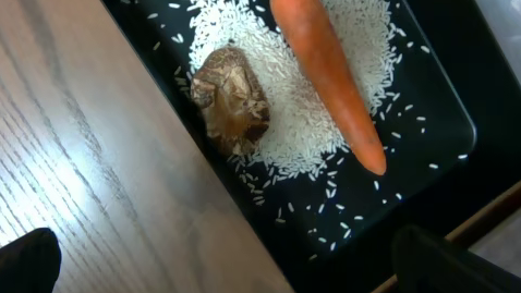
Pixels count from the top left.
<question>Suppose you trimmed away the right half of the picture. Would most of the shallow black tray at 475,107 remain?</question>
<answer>no</answer>
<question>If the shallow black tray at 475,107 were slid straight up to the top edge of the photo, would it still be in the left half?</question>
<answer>no</answer>
